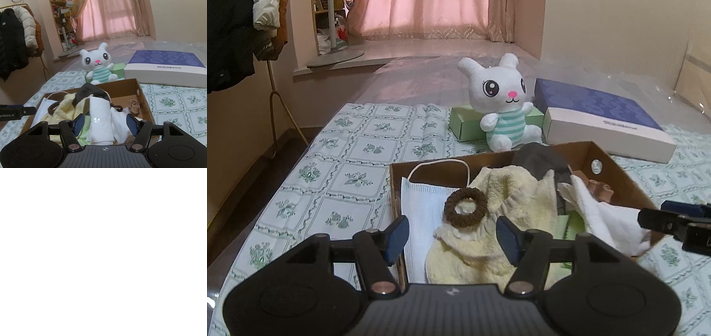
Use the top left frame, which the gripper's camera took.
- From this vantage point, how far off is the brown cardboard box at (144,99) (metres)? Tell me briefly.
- Looking through the camera, the brown cardboard box at (144,99) is about 0.235 metres away.
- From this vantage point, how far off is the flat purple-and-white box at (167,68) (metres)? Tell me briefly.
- Looking through the camera, the flat purple-and-white box at (167,68) is about 0.342 metres away.
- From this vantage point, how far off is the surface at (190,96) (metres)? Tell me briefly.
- Looking through the camera, the surface at (190,96) is about 0.267 metres away.
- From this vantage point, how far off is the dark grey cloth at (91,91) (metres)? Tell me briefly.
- Looking through the camera, the dark grey cloth at (91,91) is about 0.290 metres away.
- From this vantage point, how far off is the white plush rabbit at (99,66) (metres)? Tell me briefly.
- Looking through the camera, the white plush rabbit at (99,66) is about 0.416 metres away.
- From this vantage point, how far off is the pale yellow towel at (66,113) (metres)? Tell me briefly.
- Looking through the camera, the pale yellow towel at (66,113) is about 0.258 metres away.
